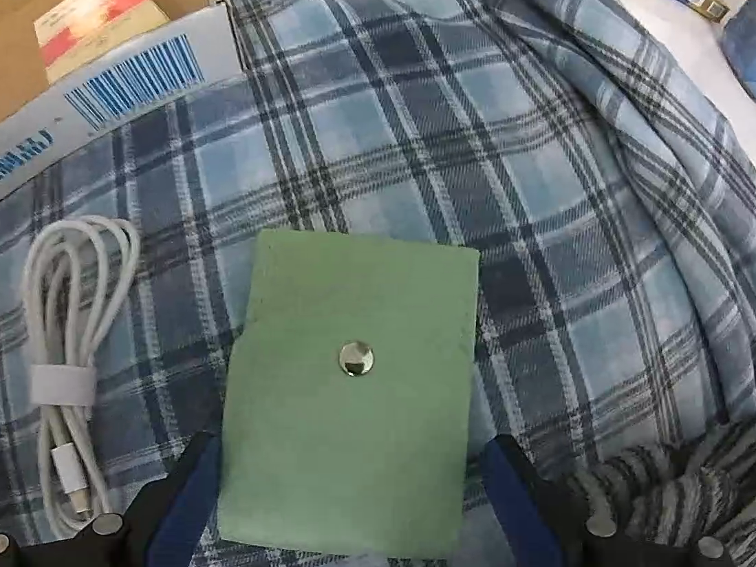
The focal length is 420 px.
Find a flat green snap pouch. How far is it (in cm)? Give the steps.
Position in the image: (352, 392)
Edges: (225, 383), (470, 406)
Apparent span = sqrt((470 - 225)**2 + (406 - 383)**2) = 246 px
Physical span ~ 7.1 cm
Depth = focal length * physical span / apparent span = 420 * 7.1 / 246 = 12.1 cm
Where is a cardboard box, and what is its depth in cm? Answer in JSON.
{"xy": [8, 144], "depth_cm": 11.1}
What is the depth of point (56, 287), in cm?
12.9
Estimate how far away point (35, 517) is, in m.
0.12
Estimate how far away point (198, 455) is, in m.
0.10
